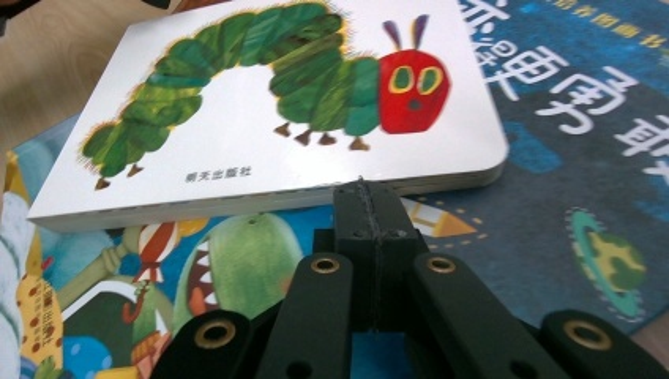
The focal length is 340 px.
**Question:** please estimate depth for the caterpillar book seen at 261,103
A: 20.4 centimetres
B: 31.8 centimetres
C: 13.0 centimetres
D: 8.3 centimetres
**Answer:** C

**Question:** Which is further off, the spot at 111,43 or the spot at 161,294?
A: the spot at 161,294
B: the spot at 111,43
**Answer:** B

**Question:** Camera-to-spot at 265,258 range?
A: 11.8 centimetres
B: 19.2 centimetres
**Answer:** A

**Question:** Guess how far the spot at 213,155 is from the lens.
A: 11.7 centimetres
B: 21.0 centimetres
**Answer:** A

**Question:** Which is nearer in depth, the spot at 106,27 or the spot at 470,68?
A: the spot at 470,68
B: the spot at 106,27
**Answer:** A

